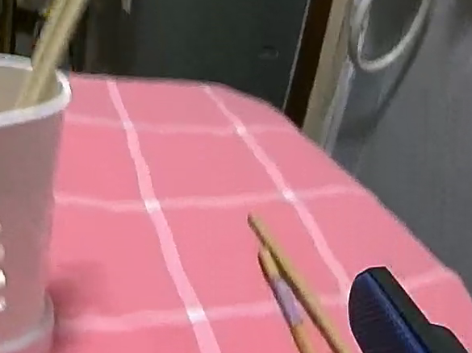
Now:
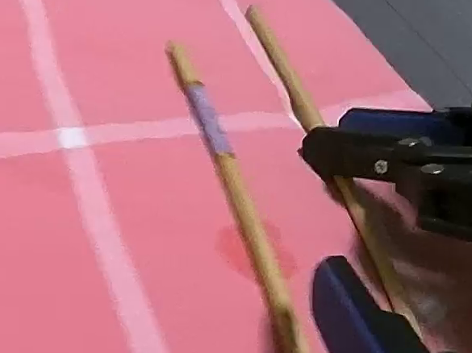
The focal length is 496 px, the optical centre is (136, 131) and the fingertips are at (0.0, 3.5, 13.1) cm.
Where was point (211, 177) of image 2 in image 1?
[288, 339]
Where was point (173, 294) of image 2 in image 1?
out of view
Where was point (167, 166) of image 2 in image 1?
[259, 333]
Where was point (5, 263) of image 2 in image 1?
out of view
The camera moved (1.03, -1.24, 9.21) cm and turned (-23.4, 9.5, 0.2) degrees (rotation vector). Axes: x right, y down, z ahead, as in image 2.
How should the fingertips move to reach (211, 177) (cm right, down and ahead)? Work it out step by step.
Same point in image 1: (288, 339)
Lens distortion: too large to triangulate
Estimated depth ≈ 17.7 cm
Right of the camera = (x − centre x) × depth ÷ focal length = (211 − 136) × 17.7 ÷ 496 = 2.7 cm
Down from the camera = (y − centre y) × depth ÷ focal length = (177 − 131) × 17.7 ÷ 496 = 1.6 cm
Offset = (right, down, depth) − fingertips = (2.7, 1.6, 17.7) − (0.0, 3.5, 13.1) = (2.7, -1.9, 4.6) cm
Between the fingers? no
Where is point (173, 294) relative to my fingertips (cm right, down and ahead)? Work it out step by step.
Same point in image 1: out of view, so can't triangulate
Estimated depth ≈ 14.3 cm
Right of the camera ≈ 1.1 cm
Down from the camera ≈ 4.9 cm
Offset = (right, down, depth) − fingertips = (1.1, 4.9, 14.3) − (0.0, 3.5, 13.1) = (1.1, 1.4, 1.2) cm
Between the fingers? maybe
